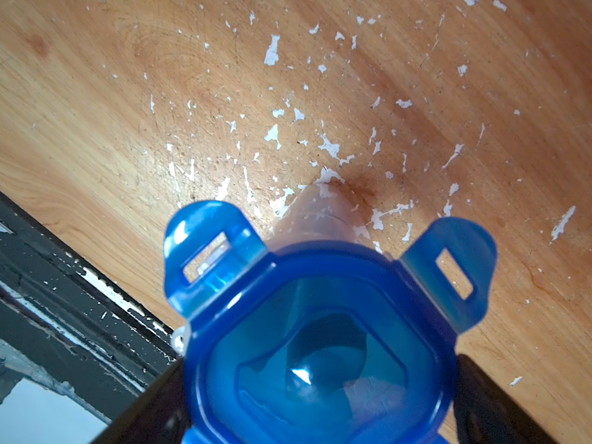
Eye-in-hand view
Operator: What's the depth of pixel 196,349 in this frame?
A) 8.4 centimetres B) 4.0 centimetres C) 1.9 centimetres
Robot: A
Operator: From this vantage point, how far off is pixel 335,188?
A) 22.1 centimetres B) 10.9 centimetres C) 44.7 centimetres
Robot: A
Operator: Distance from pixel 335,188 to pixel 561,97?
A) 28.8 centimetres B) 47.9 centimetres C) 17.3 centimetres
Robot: C
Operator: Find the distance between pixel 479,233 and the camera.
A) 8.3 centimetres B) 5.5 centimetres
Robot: A
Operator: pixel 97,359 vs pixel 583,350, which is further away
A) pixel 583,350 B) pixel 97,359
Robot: B
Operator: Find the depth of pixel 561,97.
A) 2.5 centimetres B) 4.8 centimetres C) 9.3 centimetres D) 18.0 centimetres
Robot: D
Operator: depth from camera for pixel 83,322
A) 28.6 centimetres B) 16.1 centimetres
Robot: A
